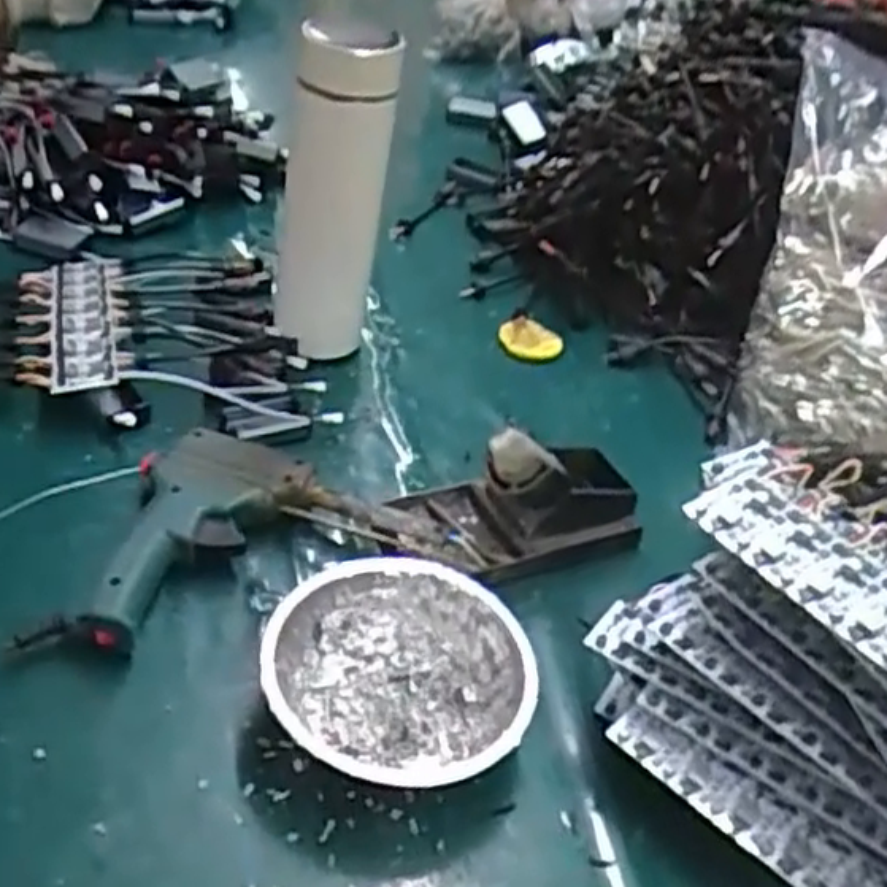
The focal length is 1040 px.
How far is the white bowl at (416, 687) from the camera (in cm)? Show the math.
Edges: (260, 673), (539, 673)
Physical size ≈ 13.6 cm
Apparent size = 539 − 260 = 279 px
Distance = focal length × physical size ÷ apparent size = 1040 × 13.6 ÷ 279 = 50.7 cm
